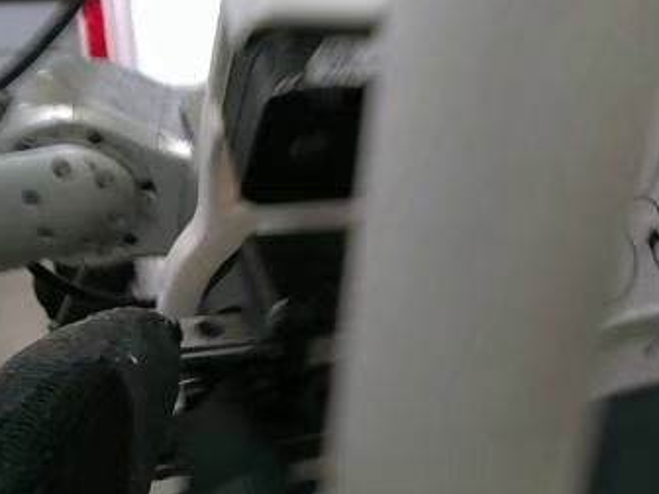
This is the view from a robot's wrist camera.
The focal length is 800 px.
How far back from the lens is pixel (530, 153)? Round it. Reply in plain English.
Pixel (530, 153) has a depth from the camera of 3 in.
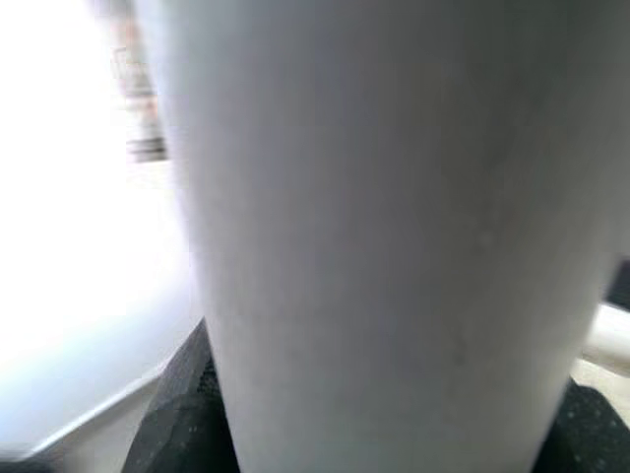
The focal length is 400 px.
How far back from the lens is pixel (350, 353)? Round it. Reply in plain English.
Pixel (350, 353) has a depth from the camera of 2 in.
